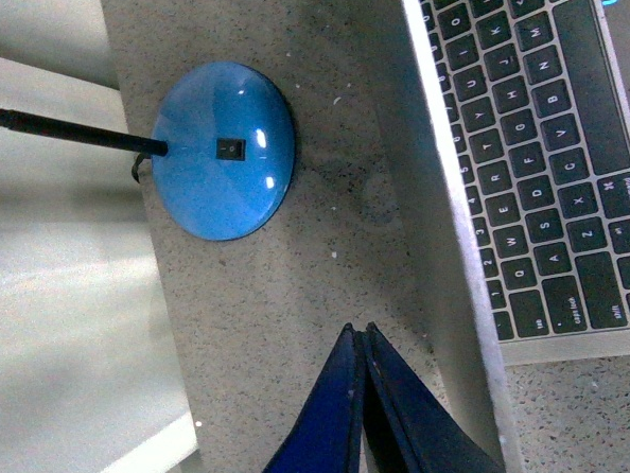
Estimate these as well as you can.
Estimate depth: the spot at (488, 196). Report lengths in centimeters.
Estimated at 24.6 cm.
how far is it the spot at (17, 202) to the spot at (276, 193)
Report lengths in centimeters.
Roughly 20.0 cm in a straight line.
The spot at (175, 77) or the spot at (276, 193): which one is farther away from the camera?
The spot at (175, 77) is deeper.
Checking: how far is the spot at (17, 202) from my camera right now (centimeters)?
Close to 32.2 cm.
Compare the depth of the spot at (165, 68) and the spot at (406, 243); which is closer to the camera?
The spot at (406, 243) is closest.
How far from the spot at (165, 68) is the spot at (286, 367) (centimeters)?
Around 27.3 cm.
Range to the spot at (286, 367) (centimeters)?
The spot at (286, 367) sits about 32.6 cm away.
